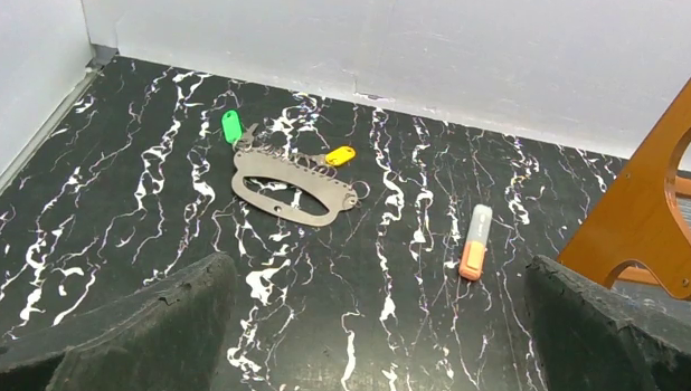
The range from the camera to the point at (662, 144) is 40 cm.
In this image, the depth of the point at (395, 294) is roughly 48 cm.
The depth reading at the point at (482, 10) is 64 cm.
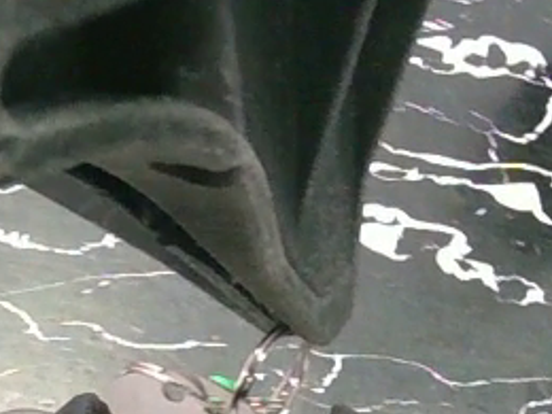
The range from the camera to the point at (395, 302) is 33 cm.
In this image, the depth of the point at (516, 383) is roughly 31 cm.
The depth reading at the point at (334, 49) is 12 cm.
